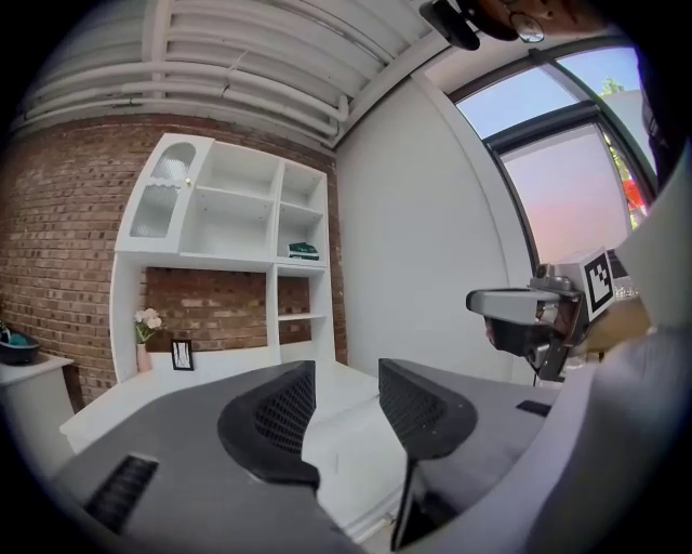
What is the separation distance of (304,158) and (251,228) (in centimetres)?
96.0

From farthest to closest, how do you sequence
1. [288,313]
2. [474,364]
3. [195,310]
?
[288,313]
[195,310]
[474,364]

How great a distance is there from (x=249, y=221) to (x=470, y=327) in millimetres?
1316

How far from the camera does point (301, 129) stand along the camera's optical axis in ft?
3.767

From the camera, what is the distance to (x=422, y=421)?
0.202ft

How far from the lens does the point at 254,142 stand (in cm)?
105.4

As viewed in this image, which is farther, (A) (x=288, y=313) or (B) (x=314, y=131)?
(B) (x=314, y=131)

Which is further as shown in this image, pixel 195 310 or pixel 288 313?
pixel 288 313

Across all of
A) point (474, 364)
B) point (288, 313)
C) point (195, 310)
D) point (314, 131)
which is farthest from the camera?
point (314, 131)

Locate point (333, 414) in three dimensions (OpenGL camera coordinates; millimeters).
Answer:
(-39, -422, -411)

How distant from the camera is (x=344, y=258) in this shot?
1.347m

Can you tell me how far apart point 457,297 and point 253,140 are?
6.121 feet

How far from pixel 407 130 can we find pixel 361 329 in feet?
4.772

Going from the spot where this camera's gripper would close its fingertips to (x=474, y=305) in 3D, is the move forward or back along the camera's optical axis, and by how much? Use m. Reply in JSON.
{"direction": "forward", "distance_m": 0.042}

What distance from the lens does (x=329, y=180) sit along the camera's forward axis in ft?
4.846

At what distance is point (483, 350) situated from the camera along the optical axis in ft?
1.758

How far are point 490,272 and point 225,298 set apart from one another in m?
1.337

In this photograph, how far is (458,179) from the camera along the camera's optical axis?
0.641m

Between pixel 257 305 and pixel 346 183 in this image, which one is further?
pixel 346 183

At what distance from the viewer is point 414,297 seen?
0.834m

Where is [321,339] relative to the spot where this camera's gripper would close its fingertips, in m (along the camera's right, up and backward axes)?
(-0.150, -0.308, -0.797)

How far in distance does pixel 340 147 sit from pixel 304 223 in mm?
1191

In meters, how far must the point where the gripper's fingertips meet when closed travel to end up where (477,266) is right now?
0.743

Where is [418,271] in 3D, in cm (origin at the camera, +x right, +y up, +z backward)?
(38.5, 3.1, -82.1)

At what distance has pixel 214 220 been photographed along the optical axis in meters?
0.772

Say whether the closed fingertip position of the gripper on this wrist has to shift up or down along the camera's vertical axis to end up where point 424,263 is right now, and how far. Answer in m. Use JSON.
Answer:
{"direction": "up", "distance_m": 0.124}

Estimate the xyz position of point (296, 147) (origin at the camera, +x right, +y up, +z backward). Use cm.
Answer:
(-47.9, 125.6, -130.6)
